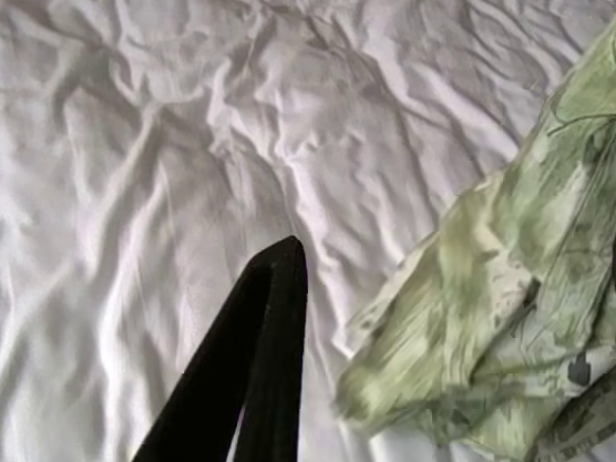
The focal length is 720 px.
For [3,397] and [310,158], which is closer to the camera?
[3,397]

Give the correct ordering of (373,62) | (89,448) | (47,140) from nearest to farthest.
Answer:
(89,448), (47,140), (373,62)

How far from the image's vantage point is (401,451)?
536mm

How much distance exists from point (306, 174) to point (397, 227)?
3.75 inches

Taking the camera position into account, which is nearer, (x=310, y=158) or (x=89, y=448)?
(x=89, y=448)

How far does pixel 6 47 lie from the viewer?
0.66m

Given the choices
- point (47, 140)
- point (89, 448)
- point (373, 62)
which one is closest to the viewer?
point (89, 448)

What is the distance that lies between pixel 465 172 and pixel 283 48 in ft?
0.72

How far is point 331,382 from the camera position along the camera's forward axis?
55.8cm

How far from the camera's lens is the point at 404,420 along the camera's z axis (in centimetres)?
54.4

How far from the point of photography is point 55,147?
0.62 m

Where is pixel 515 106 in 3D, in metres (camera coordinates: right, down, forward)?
(0.221, -0.131, 0.744)

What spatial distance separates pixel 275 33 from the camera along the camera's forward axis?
2.418 ft

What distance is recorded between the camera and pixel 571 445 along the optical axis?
0.56 meters

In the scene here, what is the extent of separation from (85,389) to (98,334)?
0.04 m

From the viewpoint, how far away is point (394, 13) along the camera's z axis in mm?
781

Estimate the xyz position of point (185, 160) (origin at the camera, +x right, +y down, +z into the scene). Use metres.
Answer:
(-0.103, -0.060, 0.639)

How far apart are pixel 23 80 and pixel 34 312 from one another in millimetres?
217

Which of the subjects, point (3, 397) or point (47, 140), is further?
point (47, 140)

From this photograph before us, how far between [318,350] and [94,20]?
37.8 cm

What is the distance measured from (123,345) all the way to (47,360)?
5.2 cm

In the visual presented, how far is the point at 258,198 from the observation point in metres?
0.63

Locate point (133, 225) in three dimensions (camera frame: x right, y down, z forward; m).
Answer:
(-0.137, -0.003, 0.595)
